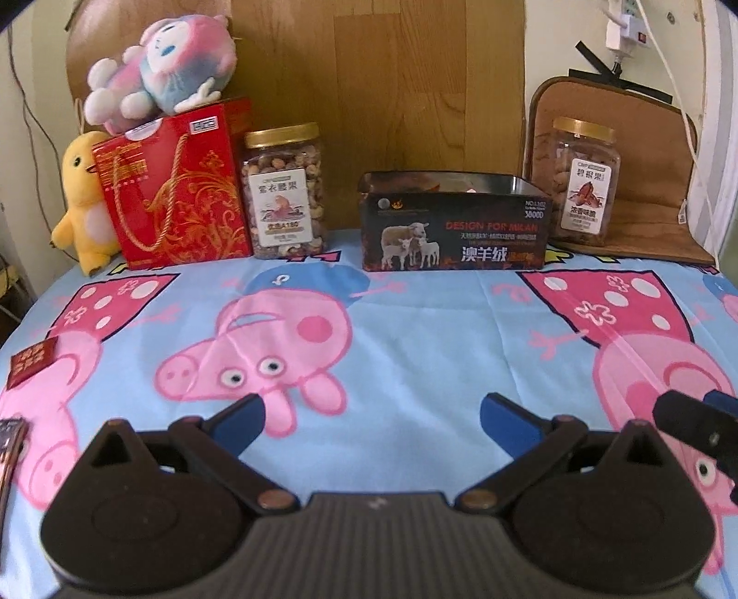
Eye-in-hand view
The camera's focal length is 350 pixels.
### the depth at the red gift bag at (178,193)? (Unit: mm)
~336 mm

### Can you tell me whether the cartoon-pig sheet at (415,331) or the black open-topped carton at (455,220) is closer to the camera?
The cartoon-pig sheet

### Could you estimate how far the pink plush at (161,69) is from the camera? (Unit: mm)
~252 mm

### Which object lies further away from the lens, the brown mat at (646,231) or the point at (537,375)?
The brown mat at (646,231)

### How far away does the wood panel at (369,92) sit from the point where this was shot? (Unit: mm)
~389 mm

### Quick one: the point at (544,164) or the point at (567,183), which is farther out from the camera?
The point at (544,164)

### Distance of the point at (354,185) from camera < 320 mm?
No

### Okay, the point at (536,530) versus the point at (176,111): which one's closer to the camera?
The point at (536,530)

